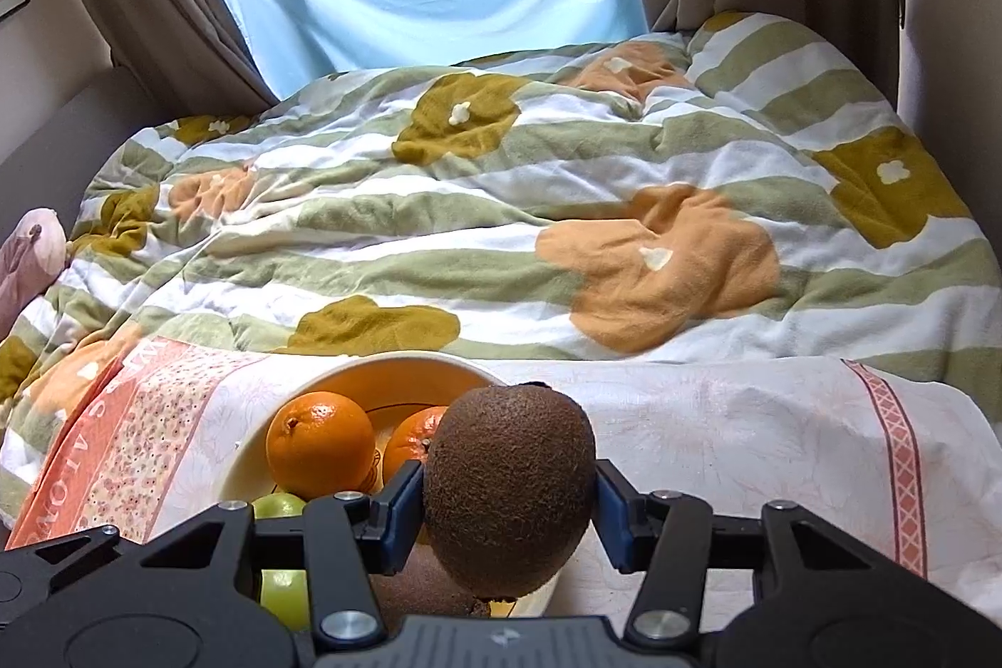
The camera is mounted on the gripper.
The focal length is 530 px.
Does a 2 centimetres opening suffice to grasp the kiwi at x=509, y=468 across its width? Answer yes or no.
no
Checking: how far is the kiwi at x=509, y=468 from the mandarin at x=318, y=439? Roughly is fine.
roughly 17 centimetres
